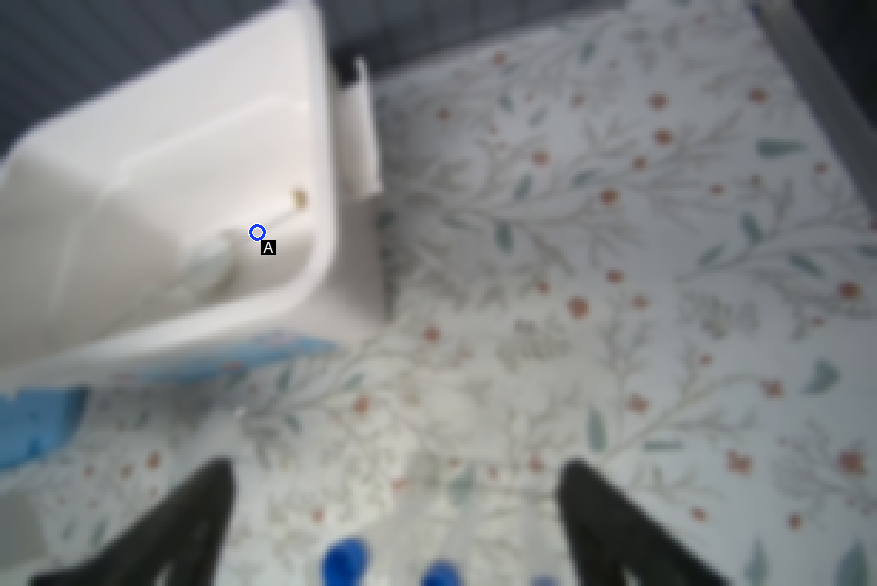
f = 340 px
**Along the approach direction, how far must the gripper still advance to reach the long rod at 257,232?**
~34.1 cm

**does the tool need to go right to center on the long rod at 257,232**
no

